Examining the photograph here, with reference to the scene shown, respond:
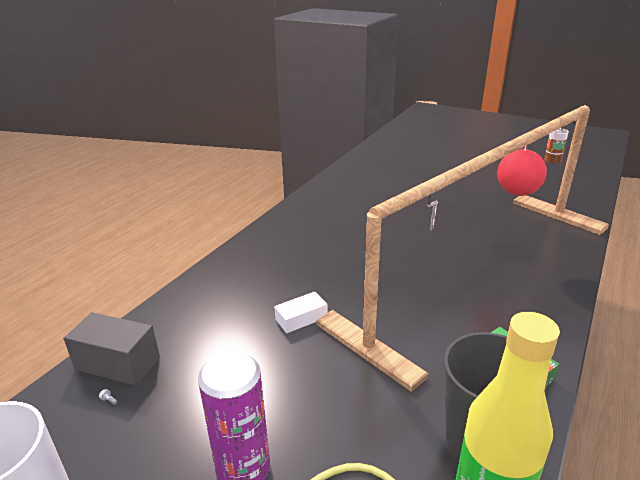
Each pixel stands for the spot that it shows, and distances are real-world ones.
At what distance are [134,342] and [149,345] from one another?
0.093 ft

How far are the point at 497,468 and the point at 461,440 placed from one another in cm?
11.8

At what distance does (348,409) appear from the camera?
57.6 centimetres

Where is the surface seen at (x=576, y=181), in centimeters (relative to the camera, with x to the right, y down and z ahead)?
(51.9, -11.8, 106.0)

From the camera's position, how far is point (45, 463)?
0.437 meters

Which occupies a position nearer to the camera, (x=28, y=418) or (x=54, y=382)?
(x=28, y=418)

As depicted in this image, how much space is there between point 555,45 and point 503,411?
2453 millimetres

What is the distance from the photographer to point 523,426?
0.360m

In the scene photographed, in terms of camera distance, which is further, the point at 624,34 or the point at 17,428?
the point at 624,34

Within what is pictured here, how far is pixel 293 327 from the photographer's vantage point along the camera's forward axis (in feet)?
2.244

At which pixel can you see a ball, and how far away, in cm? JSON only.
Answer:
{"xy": [522, 172], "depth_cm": 72.8}

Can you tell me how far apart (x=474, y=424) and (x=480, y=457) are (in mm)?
24

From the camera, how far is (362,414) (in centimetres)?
57.0

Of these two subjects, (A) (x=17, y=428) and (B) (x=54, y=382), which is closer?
(A) (x=17, y=428)

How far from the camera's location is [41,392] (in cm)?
60.4

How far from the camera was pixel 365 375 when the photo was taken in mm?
618

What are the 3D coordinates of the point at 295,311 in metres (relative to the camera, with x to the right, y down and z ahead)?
(-0.032, 0.093, 0.684)

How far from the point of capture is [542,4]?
2319mm

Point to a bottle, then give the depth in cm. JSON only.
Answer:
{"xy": [513, 408], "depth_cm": 35.9}
